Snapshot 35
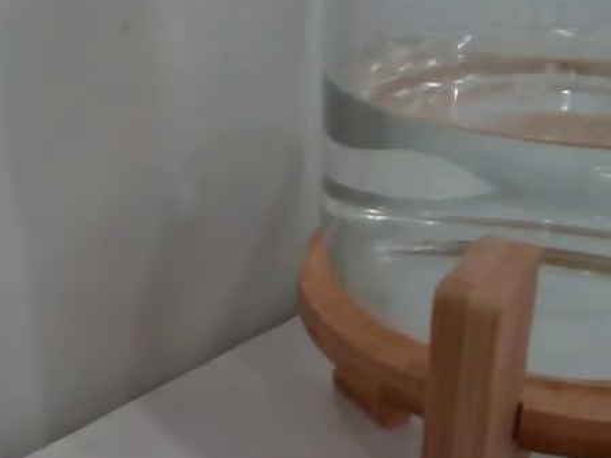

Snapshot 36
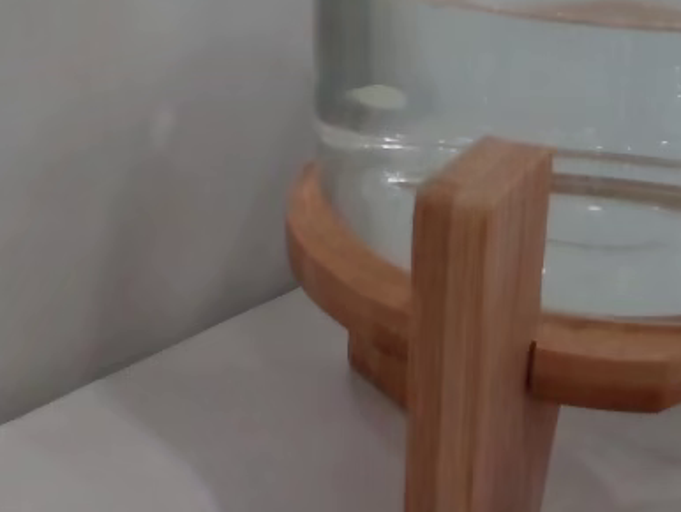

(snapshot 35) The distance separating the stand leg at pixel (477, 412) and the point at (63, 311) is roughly 20.6 centimeters.
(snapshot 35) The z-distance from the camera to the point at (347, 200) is 23.5 centimeters.
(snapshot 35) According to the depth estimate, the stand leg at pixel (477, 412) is 17.1 centimeters from the camera.
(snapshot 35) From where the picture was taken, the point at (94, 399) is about 35.6 centimeters away.
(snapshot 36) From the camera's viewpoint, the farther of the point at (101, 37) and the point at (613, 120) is the point at (101, 37).
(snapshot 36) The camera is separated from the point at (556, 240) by 21.6 centimeters.
